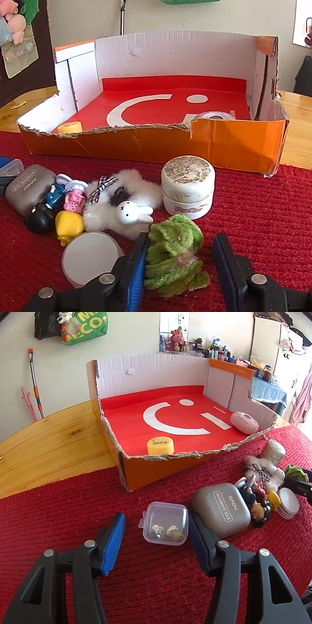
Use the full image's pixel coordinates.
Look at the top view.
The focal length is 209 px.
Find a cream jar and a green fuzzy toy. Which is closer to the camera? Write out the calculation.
Cream jar: at (187, 187), depth ~ 12.0 cm
Green fuzzy toy: at (175, 258), depth ~ 9.7 cm
Depths: 9.7 < 12.0
Closer to the camera: green fuzzy toy
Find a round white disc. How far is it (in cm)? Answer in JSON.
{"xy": [92, 258], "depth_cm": 10.7}
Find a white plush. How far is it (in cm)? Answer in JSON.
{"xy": [129, 203], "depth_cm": 12.3}
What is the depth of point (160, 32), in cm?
26.3
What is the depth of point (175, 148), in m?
0.158
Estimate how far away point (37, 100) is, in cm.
39.5
